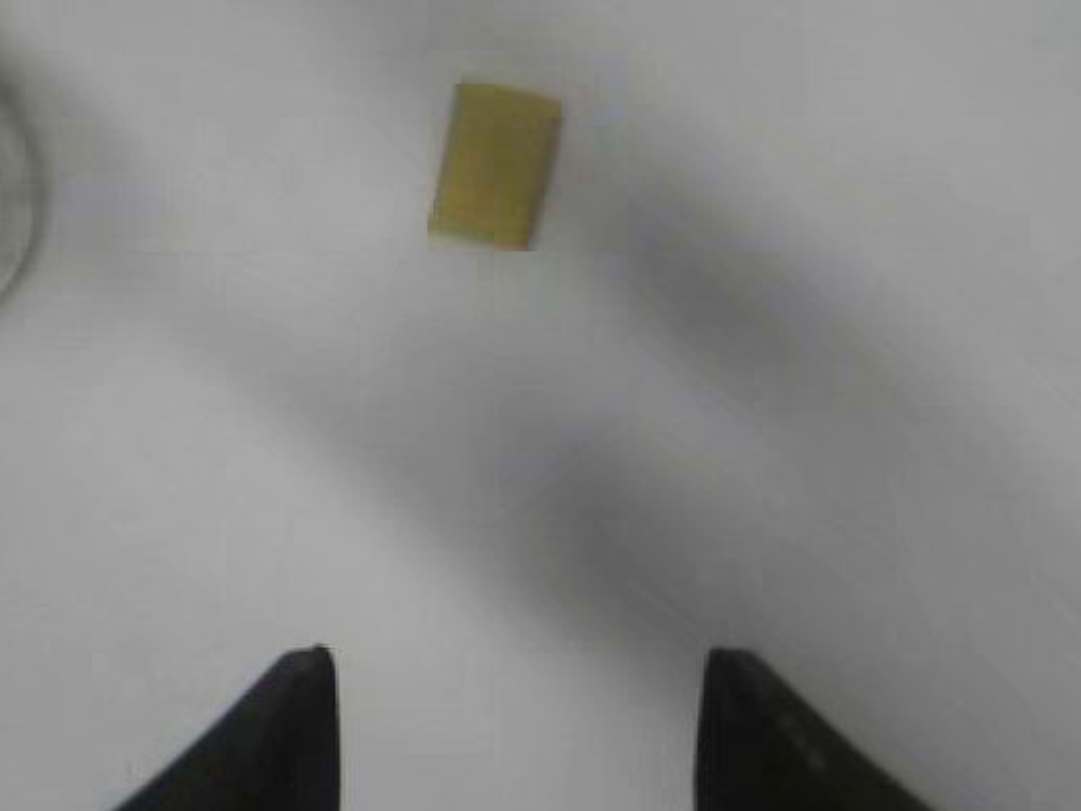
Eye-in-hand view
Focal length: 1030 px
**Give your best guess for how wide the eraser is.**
2.4 centimeters.

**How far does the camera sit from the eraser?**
21.8 centimeters.

